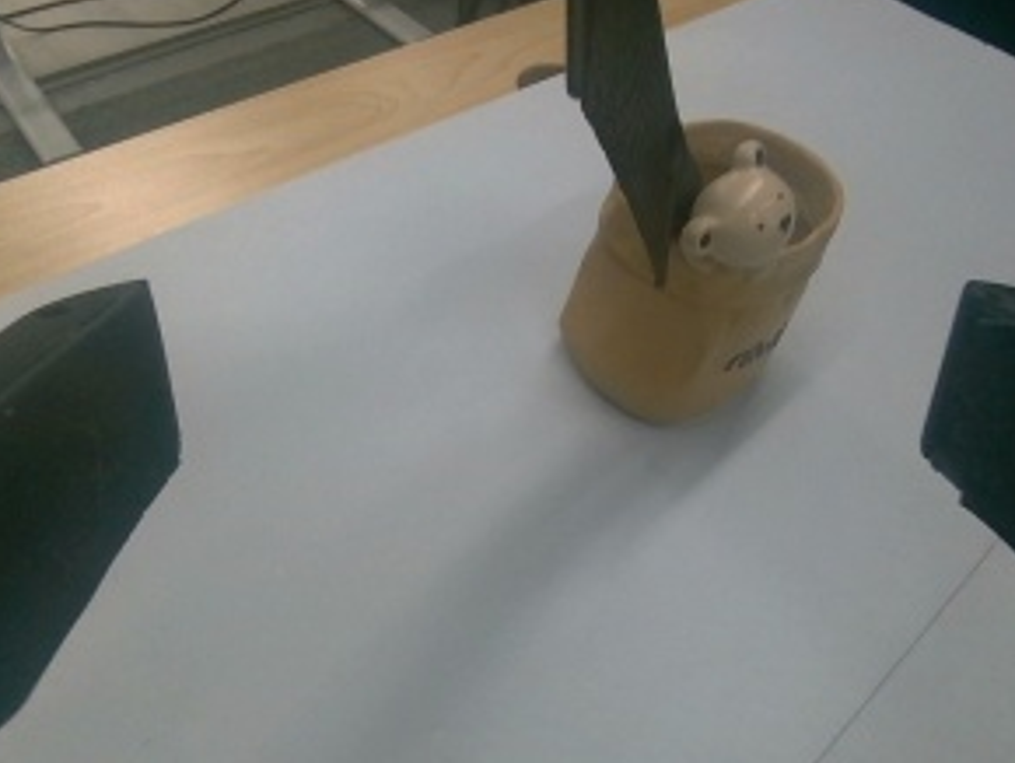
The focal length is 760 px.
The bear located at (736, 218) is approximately 2.6 centimetres in width.
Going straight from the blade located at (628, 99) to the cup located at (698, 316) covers 9.9 centimetres.
